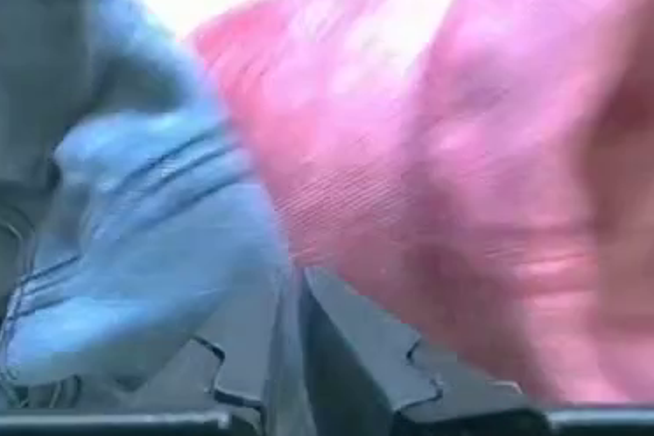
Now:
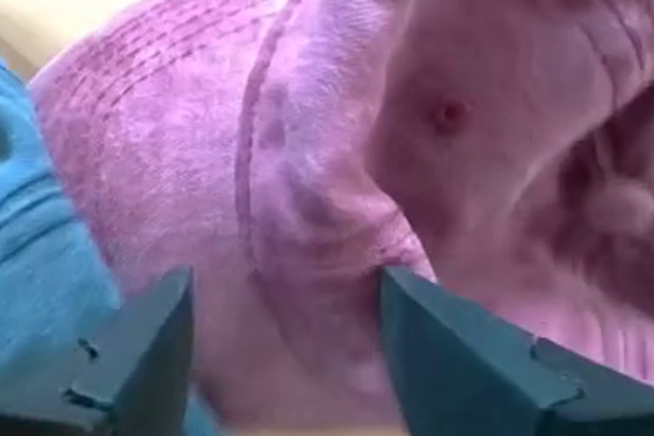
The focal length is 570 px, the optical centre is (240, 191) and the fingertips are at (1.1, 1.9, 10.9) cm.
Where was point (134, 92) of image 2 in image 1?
[292, 55]
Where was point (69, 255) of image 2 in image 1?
[242, 212]
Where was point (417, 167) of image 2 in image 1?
[599, 163]
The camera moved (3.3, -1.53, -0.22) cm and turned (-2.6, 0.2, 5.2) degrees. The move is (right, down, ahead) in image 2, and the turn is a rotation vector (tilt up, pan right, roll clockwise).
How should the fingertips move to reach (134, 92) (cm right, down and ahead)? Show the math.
Match in image 1: (292, 55)
Lens distortion: small
With the camera's turn undone = (292, 55) rotated by (2.6, -0.2, -5.2) degrees = (277, 23)
Parallax in x = 277 − 134 = 143 px
Pixels from centre = 277 − 240 = 37 px
Depth = (focal length × move right − pixels from centre × move ahead) / parallax = (570 × 3.3 − 37 × (-0.22)) / 143 = (1881 − (-8.14)) / 143 = 1889.14 / 143 = 13.2 cm
Right of the camera = (x − centre x) × depth / focal length = (134 − 240) × 13.2 / 570 = -2.5 cm
Down from the camera = (y − centre y) × depth / focal length = (92 − 191) × 13.2 / 570 = -2.3 cm
Offset = (right, down, depth) − fingertips = (-2.5, -2.3, 13.2) − (1.1, 1.9, 10.9) = (-3.6, -4.2, 2.3) cm
Between the fingers? no
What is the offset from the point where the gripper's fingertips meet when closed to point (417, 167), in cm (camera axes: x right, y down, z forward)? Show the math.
Match in image 1: (599, 163)
Lens distortion: small
With the camera's turn undone = (599, 163) rotated by (2.6, -0.2, -5.2) degrees = (593, 105)
Parallax in x = 593 − 417 = 176 px
Pixels from centre = 593 − 240 = 353 px
Depth = (focal length × move right − pixels from centre × move ahead) / parallax = (570 × 3.3 − 353 × (-0.22)) / 176 = (1881 − (-77.66)) / 176 = 1958.66 / 176 = 11.1 cm
Right of the camera = (x − centre x) × depth / focal length = (417 − 240) × 11.1 / 570 = 3.4 cm
Down from the camera = (y − centre y) × depth / focal length = (167 − 191) × 11.1 / 570 = -0.5 cm
Offset = (right, down, depth) − fingertips = (3.4, -0.5, 11.1) − (1.1, 1.9, 10.9) = (2.3, -2.4, 0.2) cm
Between the fingers? no
